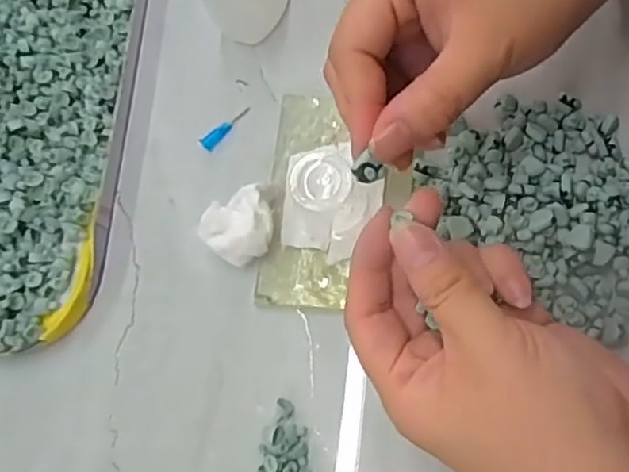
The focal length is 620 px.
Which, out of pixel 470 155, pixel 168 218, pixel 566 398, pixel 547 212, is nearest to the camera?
pixel 566 398

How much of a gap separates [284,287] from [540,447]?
0.148 m

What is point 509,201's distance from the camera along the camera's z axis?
10.51 inches

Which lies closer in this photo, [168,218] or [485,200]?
[485,200]

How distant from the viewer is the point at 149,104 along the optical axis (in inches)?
13.13

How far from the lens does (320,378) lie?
0.292 metres

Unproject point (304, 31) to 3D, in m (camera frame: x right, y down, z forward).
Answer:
(-0.004, -0.112, 0.333)

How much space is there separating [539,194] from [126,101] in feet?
0.698

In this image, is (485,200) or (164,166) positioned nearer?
(485,200)

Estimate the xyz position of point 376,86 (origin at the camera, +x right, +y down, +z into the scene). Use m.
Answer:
(0.023, -0.053, 0.215)

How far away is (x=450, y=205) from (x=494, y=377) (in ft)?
0.360

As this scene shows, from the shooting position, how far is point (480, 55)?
0.668ft

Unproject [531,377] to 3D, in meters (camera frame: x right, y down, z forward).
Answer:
(0.067, 0.043, 0.185)

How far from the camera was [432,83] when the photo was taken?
0.205 metres

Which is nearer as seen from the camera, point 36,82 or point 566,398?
point 566,398

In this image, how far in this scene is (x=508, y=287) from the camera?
21.9cm

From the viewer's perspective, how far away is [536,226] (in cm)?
26.2

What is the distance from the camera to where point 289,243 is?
0.301m

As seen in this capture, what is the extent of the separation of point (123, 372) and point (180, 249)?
6.1 cm

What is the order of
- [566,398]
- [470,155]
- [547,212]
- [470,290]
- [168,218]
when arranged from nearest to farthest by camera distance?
[566,398]
[470,290]
[547,212]
[470,155]
[168,218]

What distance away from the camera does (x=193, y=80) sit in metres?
0.334

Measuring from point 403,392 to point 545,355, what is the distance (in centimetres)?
5.1

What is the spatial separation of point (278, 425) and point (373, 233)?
0.112m
